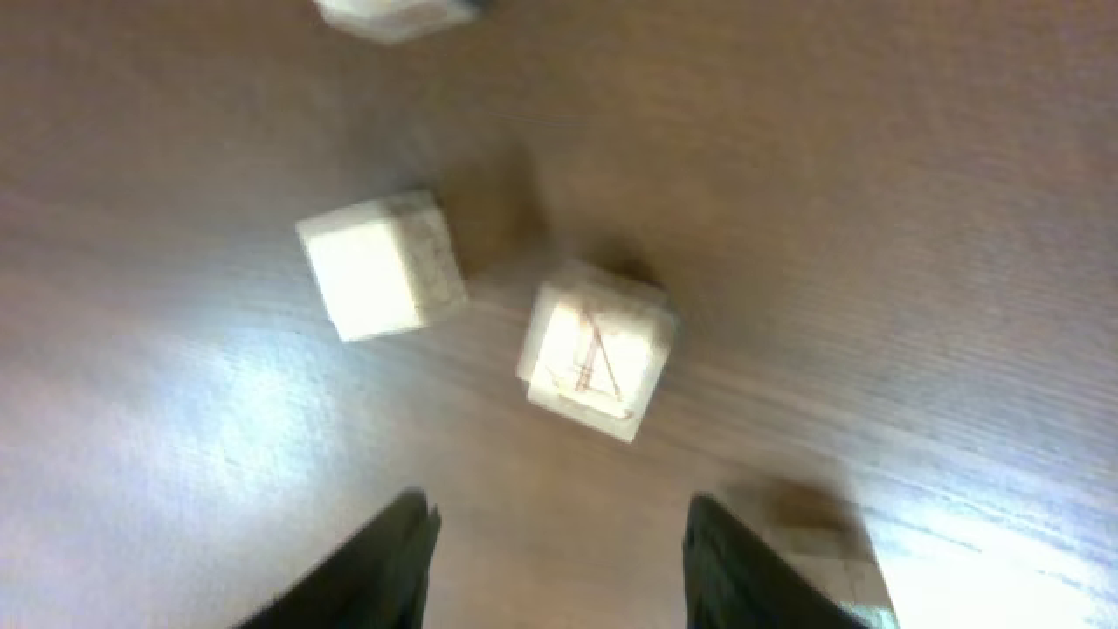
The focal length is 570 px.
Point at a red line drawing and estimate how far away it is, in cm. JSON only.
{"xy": [600, 350], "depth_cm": 14.1}
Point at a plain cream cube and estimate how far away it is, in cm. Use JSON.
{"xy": [379, 264], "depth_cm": 15.3}
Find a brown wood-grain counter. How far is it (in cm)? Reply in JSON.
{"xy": [874, 208], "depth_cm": 14.4}
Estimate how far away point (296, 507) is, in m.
0.229
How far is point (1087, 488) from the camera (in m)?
0.146
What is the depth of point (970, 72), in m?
0.131
